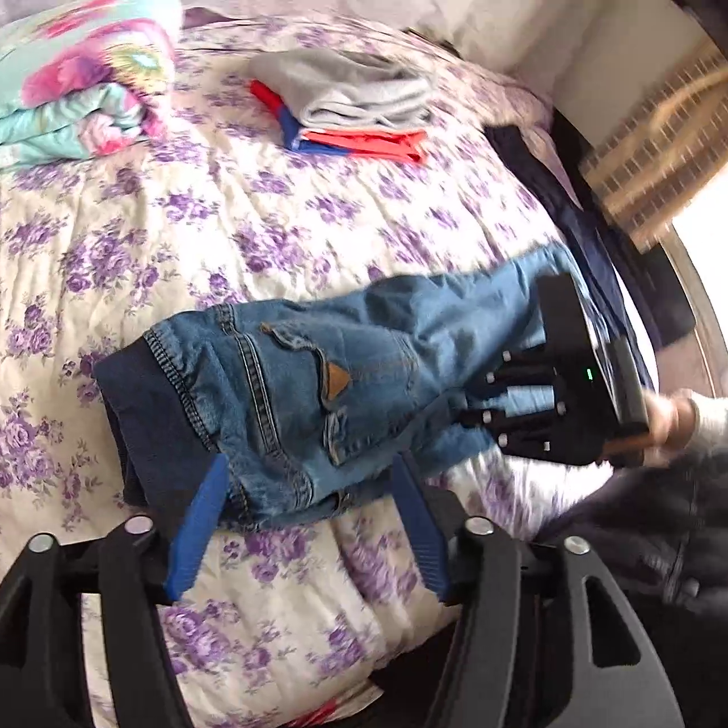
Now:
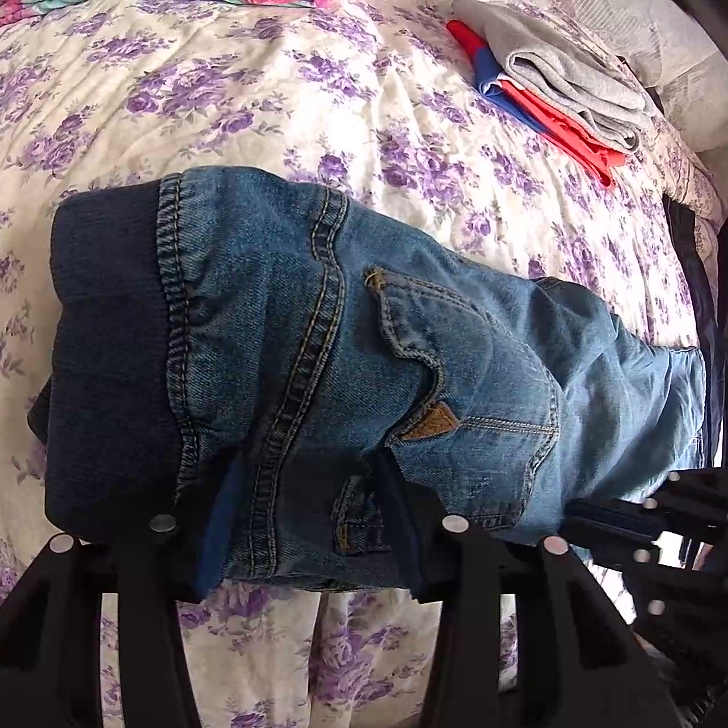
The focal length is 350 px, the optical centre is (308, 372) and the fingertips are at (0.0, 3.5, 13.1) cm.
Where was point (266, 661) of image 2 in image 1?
[325, 583]
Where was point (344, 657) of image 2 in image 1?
[368, 562]
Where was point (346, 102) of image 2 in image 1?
[205, 225]
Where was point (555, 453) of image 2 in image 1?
[423, 373]
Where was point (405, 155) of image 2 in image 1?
[256, 244]
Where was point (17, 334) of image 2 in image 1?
[84, 464]
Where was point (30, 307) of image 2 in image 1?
[86, 443]
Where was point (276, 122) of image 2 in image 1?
[172, 268]
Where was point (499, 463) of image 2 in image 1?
[390, 393]
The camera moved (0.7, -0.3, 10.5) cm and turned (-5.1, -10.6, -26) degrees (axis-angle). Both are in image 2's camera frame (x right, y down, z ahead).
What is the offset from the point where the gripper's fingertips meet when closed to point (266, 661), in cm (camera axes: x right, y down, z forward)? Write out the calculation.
In image 1: (325, 583)
Lens distortion: too large to triangulate
Depth ≈ 11.4 cm
Right of the camera ≈ -1.8 cm
Down from the camera ≈ 12.8 cm
Offset = (right, down, depth) − fingertips = (-1.8, 12.8, 11.4) − (0.0, 3.5, 13.1) = (-1.8, 9.3, -1.7) cm
Is that point where the fingertips would close? no
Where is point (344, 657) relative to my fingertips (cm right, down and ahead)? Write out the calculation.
In image 1: (368, 562)
Lens distortion: too large to triangulate
Depth ≈ 12.7 cm
Right of the camera ≈ 1.7 cm
Down from the camera ≈ 13.8 cm
Offset = (right, down, depth) − fingertips = (1.7, 13.8, 12.7) − (0.0, 3.5, 13.1) = (1.7, 10.3, -0.4) cm
Is that point where the fingertips would close? no
